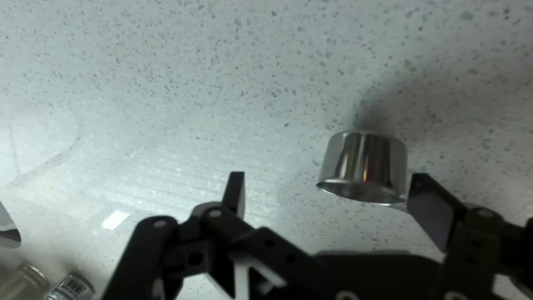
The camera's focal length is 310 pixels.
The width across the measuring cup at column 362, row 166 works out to 1.9 inches.
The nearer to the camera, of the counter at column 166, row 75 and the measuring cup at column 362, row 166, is the measuring cup.
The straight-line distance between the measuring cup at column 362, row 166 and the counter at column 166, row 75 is 6.4 inches.
